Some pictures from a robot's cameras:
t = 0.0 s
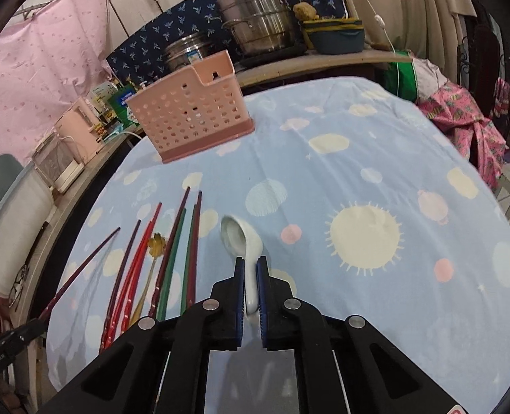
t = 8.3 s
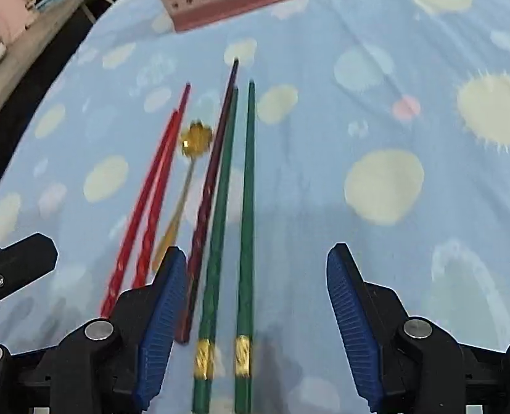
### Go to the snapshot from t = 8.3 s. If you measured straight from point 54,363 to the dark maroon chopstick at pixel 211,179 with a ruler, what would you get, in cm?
19.5cm

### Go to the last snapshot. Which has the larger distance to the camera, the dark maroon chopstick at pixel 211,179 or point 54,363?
The dark maroon chopstick at pixel 211,179

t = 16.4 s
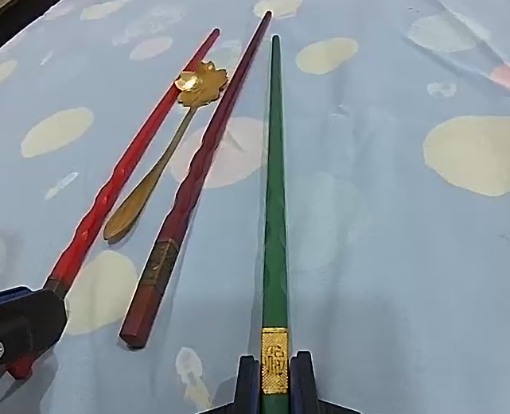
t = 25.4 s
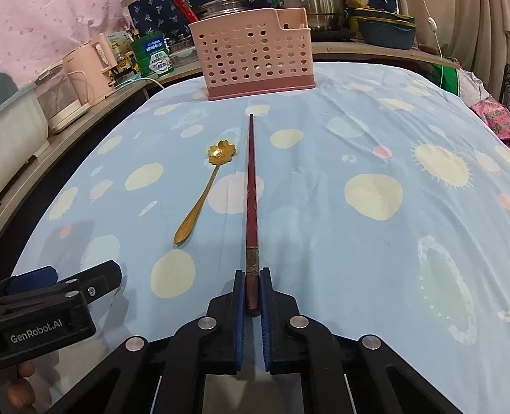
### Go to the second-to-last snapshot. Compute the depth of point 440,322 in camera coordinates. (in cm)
12.5cm

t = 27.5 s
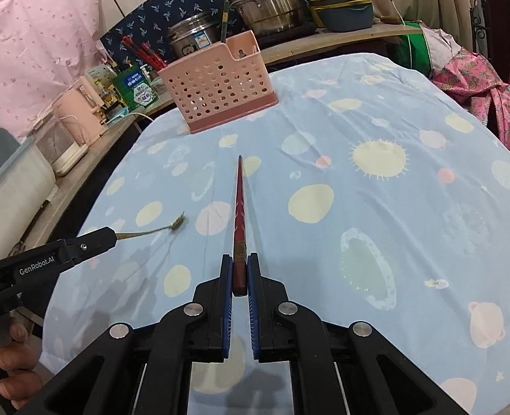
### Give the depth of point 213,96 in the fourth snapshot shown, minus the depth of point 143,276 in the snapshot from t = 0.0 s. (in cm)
17.0cm

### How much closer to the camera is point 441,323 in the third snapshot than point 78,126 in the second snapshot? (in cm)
24.7cm

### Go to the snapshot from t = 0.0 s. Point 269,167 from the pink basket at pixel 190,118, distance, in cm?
16.7cm

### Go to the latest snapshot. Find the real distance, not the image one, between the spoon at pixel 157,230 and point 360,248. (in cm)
22.8cm

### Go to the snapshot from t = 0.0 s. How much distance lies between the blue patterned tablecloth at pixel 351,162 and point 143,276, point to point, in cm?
26.3cm

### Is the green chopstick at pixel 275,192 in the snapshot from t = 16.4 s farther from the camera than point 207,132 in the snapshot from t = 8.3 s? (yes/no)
No

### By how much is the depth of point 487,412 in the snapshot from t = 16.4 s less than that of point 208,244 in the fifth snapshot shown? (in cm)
13.2cm

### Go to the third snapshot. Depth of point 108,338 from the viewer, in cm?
14.9cm

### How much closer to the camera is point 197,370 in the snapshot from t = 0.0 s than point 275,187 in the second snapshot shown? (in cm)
18.9cm

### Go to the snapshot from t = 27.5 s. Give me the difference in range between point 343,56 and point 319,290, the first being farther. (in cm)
35.5cm

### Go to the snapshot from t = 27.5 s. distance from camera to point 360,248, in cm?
17.5cm

